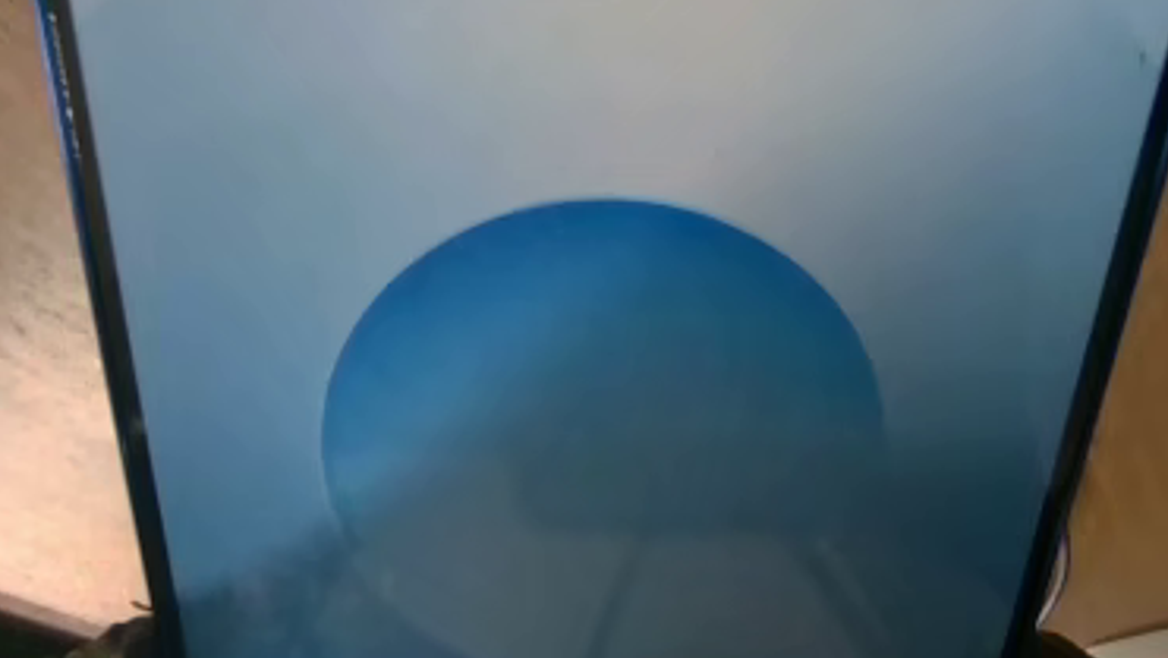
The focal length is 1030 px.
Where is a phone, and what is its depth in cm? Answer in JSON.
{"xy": [624, 73], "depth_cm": 6.9}
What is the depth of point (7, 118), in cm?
20.9
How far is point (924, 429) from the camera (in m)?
0.080
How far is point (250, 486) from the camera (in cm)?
8.1
